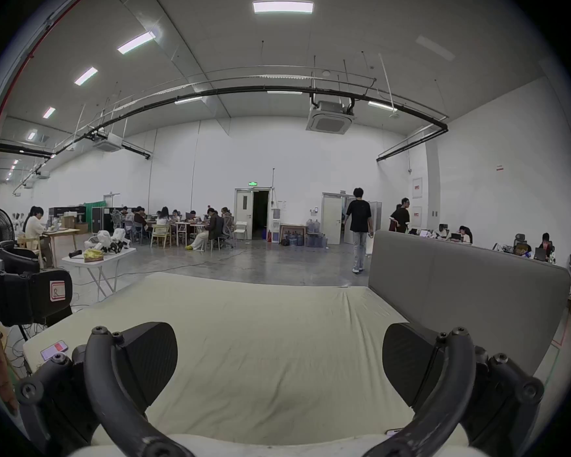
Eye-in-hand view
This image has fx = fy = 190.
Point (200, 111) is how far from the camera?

621.2 cm

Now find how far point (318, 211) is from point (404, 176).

441.8 cm

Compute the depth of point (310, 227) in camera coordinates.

685.6 cm

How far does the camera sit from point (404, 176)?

713.3 cm

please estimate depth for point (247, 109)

641.3 cm

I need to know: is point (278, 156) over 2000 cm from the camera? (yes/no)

no

